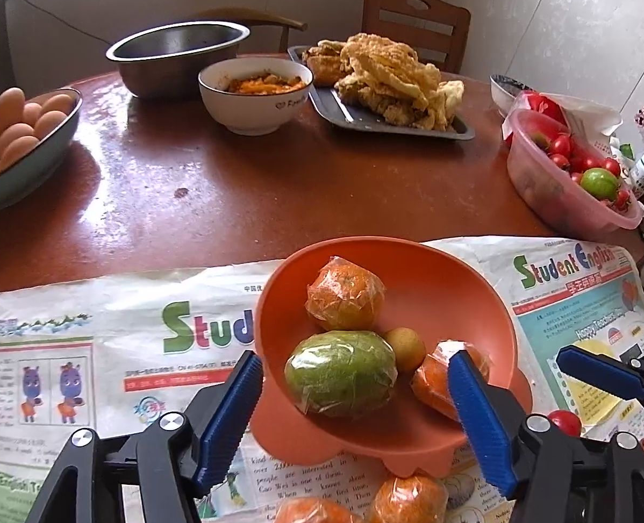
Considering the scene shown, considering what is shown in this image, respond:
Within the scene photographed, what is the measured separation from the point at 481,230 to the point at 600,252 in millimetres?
167

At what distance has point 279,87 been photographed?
11.81 inches

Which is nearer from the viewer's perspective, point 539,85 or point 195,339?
point 195,339

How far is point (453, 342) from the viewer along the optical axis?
158mm

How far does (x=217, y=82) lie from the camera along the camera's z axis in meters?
0.307

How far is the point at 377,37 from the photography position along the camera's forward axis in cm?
34.1

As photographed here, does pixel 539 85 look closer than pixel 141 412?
No

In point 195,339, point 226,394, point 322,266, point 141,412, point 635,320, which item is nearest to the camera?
point 226,394

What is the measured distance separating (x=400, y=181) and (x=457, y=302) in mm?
139

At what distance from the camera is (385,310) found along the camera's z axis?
0.205 m

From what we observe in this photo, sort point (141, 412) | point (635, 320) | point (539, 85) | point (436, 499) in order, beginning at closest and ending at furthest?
1. point (436, 499)
2. point (141, 412)
3. point (635, 320)
4. point (539, 85)

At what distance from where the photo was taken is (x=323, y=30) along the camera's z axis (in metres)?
0.971

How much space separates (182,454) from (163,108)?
385mm

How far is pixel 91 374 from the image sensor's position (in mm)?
150

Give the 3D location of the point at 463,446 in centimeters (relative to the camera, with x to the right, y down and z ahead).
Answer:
(8.1, 10.8, 15.8)

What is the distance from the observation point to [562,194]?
0.265 metres

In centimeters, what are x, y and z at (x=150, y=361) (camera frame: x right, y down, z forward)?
(-9.7, 5.4, 16.1)

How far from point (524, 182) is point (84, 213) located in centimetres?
43.3

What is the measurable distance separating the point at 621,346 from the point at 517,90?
505 millimetres

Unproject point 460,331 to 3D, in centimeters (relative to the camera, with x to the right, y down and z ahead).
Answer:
(9.1, 4.6, 20.1)

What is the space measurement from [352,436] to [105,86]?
0.542 meters

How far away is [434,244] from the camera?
0.250 metres
